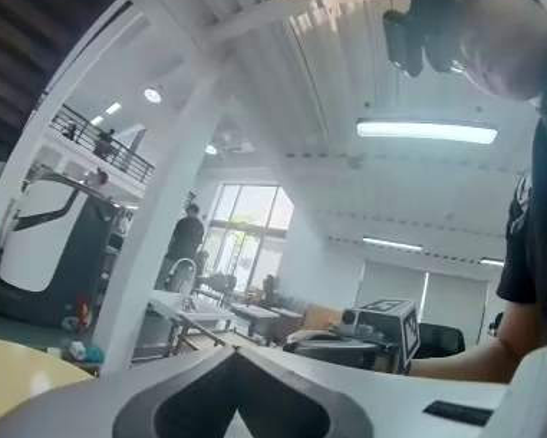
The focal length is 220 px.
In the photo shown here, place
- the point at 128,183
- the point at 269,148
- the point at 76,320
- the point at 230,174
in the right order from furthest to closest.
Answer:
the point at 230,174 > the point at 128,183 > the point at 269,148 > the point at 76,320

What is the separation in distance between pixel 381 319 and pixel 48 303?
1.78 meters

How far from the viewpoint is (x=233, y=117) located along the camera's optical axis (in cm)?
211.5

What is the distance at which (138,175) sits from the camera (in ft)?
21.18

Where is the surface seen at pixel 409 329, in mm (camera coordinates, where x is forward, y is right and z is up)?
(227, 168, -128)

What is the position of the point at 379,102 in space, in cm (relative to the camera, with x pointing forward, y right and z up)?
(184.1, 99.7, 106.6)

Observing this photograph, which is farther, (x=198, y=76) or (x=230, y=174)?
(x=230, y=174)

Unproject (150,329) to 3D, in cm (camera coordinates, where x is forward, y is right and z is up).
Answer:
(158.8, -107.7, -99.1)

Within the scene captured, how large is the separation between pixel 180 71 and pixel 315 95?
423.7 cm

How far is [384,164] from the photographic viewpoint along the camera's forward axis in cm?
263.5

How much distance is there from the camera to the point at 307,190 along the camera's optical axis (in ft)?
12.61

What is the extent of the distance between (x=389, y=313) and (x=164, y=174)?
1.47 metres

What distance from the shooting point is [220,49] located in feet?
5.21

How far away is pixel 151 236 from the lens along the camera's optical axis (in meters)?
1.23

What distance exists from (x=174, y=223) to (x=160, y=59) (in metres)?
4.92

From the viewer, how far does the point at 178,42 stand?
1341 mm

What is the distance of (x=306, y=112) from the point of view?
221.6cm

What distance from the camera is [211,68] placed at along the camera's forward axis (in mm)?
1574

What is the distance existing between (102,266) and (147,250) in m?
0.54

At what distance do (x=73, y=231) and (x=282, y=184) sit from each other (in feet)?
8.96

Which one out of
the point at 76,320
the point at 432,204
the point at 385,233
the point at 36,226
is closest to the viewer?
the point at 36,226

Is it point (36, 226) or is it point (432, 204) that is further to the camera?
point (432, 204)

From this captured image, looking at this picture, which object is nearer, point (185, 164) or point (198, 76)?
point (185, 164)
